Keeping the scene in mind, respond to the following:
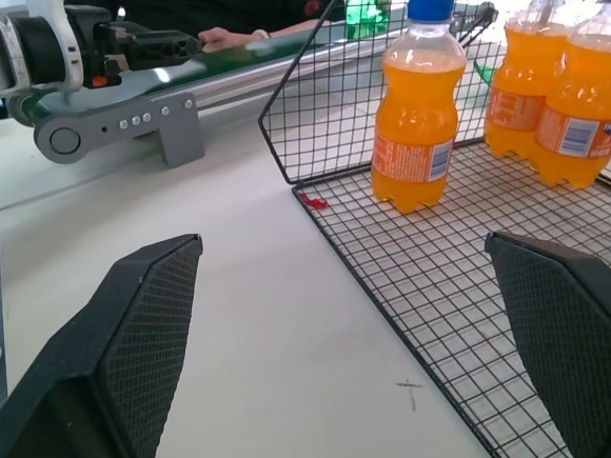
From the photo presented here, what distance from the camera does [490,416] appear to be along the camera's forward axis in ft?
0.681

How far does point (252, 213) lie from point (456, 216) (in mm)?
169

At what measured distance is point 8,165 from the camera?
0.434 metres

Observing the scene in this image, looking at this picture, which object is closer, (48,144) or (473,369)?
(473,369)

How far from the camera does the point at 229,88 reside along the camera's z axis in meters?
0.429

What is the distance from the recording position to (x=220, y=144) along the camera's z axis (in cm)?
45.8

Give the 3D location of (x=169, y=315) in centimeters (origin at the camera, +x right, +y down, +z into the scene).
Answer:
(-2.6, 1.7, 8.0)

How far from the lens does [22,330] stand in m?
0.264

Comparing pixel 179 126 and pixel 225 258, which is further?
pixel 179 126

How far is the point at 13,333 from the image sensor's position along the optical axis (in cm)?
26.2

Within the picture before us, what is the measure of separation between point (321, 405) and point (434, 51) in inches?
9.16

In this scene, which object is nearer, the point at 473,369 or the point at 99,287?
the point at 99,287

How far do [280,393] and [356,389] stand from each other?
4.1 centimetres

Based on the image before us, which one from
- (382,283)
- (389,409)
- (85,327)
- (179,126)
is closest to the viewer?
(85,327)

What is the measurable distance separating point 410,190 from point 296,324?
143 mm

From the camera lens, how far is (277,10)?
945mm

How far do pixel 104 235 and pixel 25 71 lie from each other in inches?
5.35

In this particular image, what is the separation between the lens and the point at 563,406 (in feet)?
0.243

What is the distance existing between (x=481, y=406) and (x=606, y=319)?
0.173 metres

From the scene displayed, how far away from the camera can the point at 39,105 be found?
0.371m

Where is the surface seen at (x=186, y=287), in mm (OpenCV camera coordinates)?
(-26, 13, 92)

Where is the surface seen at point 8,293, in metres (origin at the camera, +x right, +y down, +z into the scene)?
(-0.208, 0.045, 0.289)

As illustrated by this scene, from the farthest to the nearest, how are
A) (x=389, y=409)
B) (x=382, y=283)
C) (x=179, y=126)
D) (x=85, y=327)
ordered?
(x=179, y=126)
(x=382, y=283)
(x=389, y=409)
(x=85, y=327)
